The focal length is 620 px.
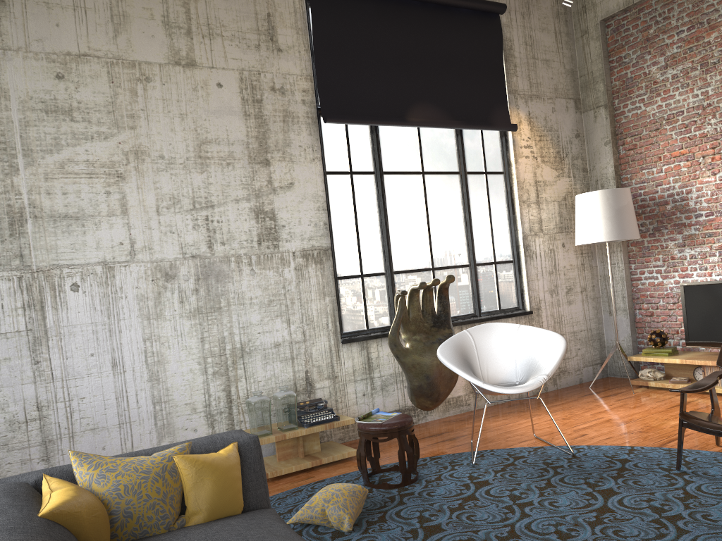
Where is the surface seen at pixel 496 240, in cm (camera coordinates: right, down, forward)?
(156, -58, 719)

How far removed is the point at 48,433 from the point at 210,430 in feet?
4.08

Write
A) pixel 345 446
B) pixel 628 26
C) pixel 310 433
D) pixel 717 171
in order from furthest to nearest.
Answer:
pixel 628 26 → pixel 717 171 → pixel 345 446 → pixel 310 433

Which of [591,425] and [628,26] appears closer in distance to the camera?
[591,425]

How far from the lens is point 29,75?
4747mm

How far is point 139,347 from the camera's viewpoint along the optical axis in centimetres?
506

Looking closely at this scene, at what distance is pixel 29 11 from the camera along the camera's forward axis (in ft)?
15.6

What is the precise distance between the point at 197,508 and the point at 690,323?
5846mm

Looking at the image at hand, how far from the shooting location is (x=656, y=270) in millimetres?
7309

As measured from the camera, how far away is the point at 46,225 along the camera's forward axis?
476 cm

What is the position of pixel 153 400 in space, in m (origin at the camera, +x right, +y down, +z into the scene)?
(-1.69, 0.90, 5.10)

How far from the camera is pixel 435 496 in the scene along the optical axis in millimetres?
4240

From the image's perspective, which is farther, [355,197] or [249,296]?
[355,197]

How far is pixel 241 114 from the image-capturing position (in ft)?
18.3

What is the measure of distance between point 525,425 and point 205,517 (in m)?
4.00

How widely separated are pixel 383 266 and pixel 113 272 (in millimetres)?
2614

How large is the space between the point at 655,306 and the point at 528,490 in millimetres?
4138

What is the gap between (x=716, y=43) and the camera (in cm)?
648

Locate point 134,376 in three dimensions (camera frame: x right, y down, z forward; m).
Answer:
(-1.83, 0.69, 5.03)

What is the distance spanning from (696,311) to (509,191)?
93.5 inches

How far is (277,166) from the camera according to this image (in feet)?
18.8

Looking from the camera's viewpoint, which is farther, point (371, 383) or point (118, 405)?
point (371, 383)

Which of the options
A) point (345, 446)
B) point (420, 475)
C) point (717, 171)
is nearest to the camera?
point (420, 475)
